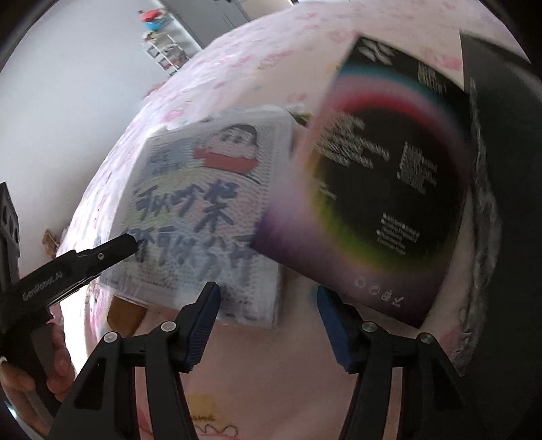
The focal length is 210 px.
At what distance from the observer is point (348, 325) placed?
0.254 ft

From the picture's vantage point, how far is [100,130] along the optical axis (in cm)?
142.0

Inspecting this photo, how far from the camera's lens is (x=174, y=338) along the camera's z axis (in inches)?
2.75

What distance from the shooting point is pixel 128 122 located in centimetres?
163.8

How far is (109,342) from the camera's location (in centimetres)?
5.8

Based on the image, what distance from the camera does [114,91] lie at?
1354 mm

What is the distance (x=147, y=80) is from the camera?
5.152 feet

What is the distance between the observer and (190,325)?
7.8 cm

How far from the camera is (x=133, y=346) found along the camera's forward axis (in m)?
0.062
